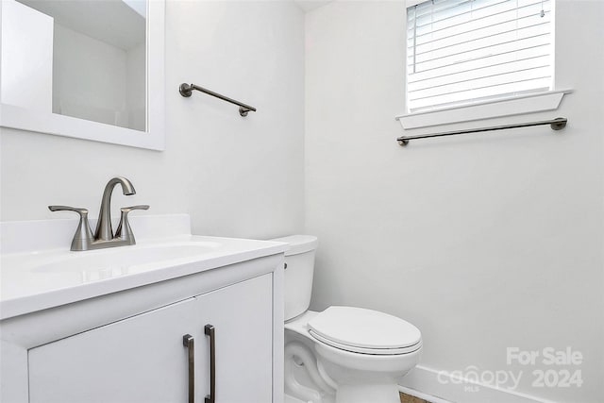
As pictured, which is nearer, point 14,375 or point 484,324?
point 14,375

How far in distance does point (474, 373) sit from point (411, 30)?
1.70m

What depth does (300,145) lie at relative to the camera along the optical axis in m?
1.87

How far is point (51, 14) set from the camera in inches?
33.2

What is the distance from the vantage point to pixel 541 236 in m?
1.29

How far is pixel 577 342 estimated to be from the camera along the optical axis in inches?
48.3

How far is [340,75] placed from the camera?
1774 millimetres

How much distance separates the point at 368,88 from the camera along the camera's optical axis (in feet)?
5.52

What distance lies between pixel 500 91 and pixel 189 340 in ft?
5.13

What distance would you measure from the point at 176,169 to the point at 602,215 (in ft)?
5.37

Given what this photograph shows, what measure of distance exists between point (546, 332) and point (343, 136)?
4.29ft

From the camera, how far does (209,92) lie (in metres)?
1.22

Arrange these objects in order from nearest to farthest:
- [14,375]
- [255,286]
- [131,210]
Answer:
1. [14,375]
2. [255,286]
3. [131,210]

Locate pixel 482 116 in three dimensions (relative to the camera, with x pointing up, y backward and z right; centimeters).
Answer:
(38, -137, 81)

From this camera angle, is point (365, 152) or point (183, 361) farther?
point (365, 152)

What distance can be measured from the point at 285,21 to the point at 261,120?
2.12 ft

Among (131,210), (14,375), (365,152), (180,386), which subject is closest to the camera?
(14,375)

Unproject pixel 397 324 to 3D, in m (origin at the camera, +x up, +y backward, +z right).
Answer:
(-0.50, -1.25, 0.39)

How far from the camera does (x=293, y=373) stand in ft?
4.66

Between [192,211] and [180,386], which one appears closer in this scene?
[180,386]

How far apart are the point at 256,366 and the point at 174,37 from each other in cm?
115

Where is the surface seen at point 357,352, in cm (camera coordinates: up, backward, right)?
(-53, -108, 19)

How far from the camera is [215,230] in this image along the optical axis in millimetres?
1291
